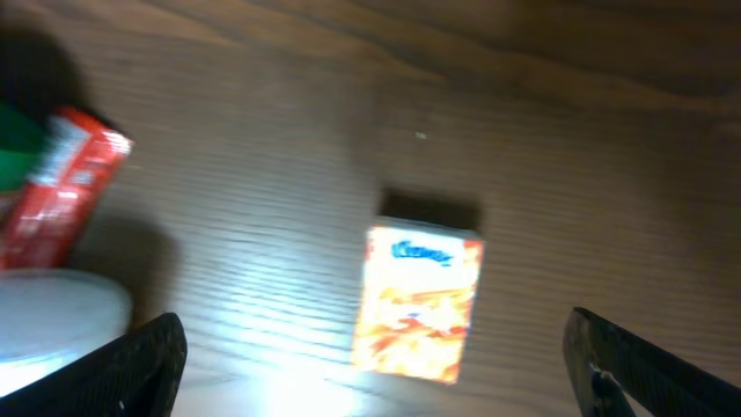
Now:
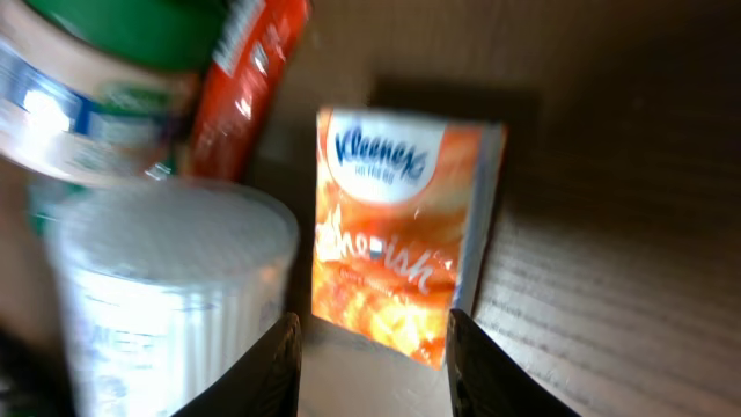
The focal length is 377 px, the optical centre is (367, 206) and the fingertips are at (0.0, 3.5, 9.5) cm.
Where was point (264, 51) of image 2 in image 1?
[89, 173]
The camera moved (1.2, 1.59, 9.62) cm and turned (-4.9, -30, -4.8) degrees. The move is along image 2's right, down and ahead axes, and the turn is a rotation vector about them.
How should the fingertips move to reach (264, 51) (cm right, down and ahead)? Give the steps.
Match in image 1: (89, 173)
Lens distortion: small
With the camera's turn undone = (89, 173) rotated by (4.9, 30, 4.8) degrees = (327, 137)
Parallax in y = 137 - 51 = 86 px
Pixels from centre = 137 - 206 = -69 px
Depth = (focal length · move down - pixels from centre · move ahead) / parallax = (377 · 1.59 - (-69) · 9.62) / 86 = (599.43 - (-663.78)) / 86 = 1263.21 / 86 = 14.7 cm
Right of the camera = (x - centre x) · depth / focal length = (264 - 367) · 14.7 / 377 = -4.0 cm
Down from the camera = (y - centre y) · depth / focal length = (51 - 206) · 14.7 / 377 = -6.0 cm
From the fingertips = (right, down, depth) - fingertips = (-4.0, -6.0, 14.7) - (0.0, 3.5, 9.5) = (-4.0, -9.5, 5.2) cm
Is that point where the fingertips would close? no
